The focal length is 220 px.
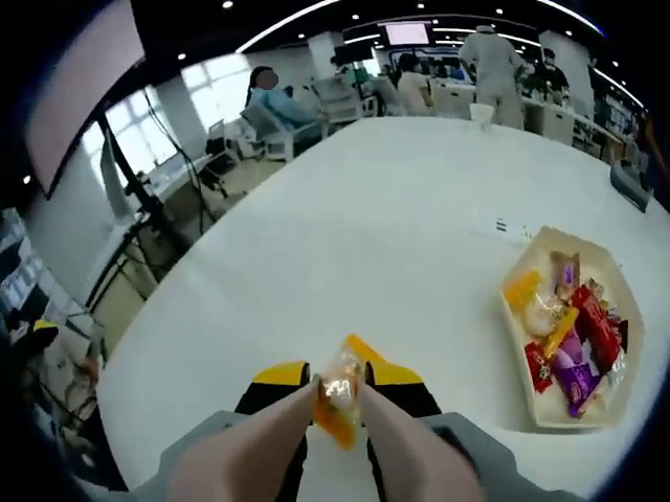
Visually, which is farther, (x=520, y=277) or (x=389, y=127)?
(x=389, y=127)

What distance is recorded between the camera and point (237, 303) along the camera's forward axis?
0.24 m

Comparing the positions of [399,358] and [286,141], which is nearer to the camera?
[399,358]

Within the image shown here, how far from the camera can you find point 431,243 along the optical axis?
9.20 inches

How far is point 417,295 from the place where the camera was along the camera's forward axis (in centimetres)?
19.5

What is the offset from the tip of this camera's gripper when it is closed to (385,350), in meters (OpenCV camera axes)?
(0.027, 0.020, 0.040)

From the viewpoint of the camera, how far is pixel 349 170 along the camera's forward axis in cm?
41.1

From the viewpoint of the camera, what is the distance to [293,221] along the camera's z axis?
13.13 inches

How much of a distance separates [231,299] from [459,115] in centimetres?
247.6

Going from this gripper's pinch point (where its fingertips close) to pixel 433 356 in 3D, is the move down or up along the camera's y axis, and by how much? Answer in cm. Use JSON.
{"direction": "down", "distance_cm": 2.2}

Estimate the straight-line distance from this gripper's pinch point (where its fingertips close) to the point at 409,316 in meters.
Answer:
0.08

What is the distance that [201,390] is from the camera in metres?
0.17

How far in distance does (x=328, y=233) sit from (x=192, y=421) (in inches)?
11.24

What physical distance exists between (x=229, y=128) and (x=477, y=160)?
483.5 cm

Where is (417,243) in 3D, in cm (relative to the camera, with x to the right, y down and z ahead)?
(8.8, -1.8, 23.9)

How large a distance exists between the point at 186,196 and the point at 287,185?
208.5cm

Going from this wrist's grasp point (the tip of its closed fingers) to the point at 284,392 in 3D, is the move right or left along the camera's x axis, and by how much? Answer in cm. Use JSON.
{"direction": "left", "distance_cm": 3.3}

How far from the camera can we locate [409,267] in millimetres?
220

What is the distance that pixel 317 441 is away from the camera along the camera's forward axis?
0.13 meters

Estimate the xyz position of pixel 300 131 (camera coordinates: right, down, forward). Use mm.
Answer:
(-269, -915, 1381)

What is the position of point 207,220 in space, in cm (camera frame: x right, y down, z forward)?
(-143.2, -42.7, 210.1)

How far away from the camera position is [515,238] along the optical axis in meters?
0.20

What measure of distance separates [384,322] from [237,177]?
150.82 inches

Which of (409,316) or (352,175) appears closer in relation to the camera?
(409,316)

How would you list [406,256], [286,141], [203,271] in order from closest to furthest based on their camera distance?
[406,256], [203,271], [286,141]

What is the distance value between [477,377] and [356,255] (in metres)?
0.18

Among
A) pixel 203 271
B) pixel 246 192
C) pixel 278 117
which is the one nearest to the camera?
pixel 203 271
